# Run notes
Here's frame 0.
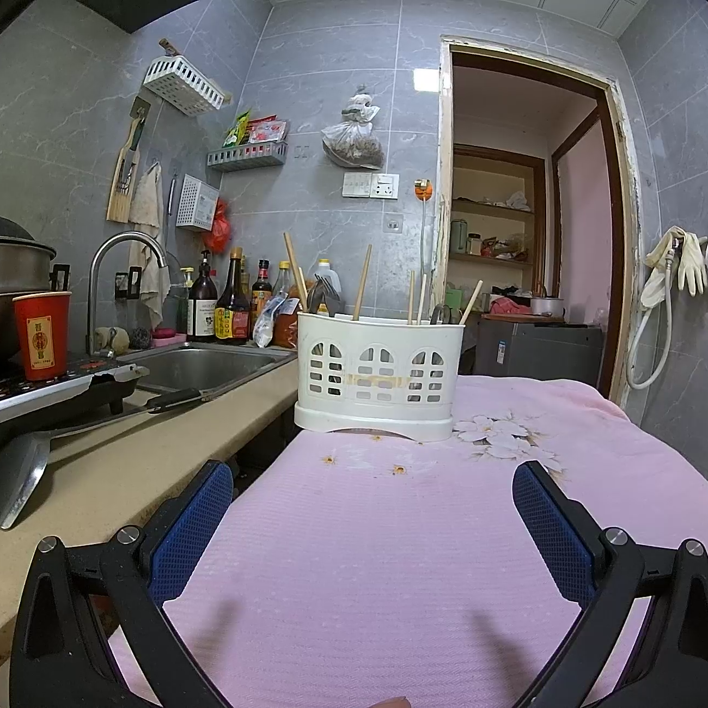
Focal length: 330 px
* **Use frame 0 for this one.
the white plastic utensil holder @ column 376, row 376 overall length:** 6.7 inches
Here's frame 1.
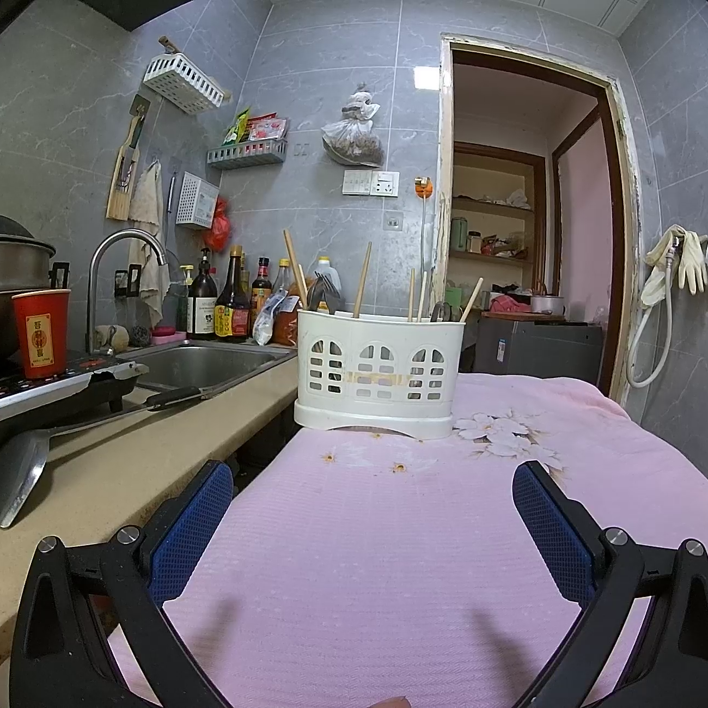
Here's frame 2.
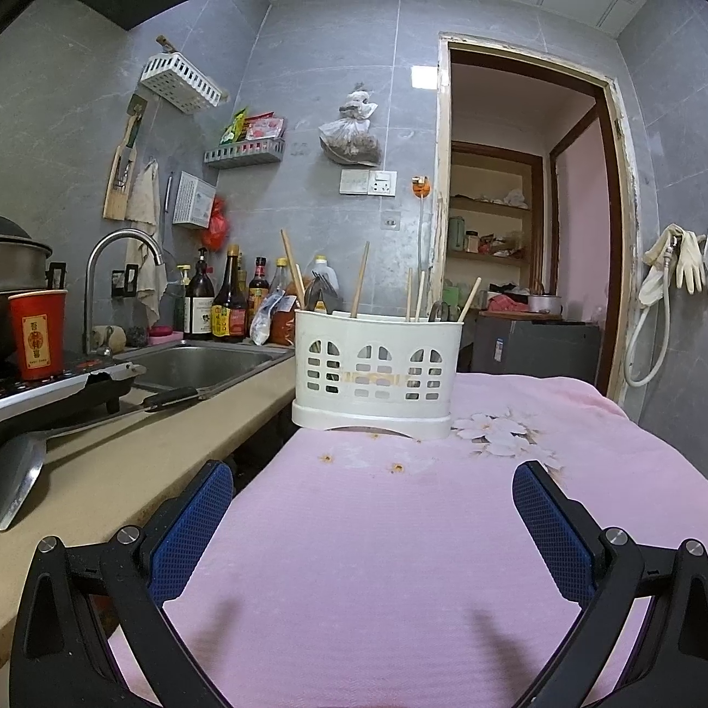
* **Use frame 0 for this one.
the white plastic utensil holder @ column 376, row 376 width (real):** 4.5 inches
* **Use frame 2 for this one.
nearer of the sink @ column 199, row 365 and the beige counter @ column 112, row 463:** the beige counter
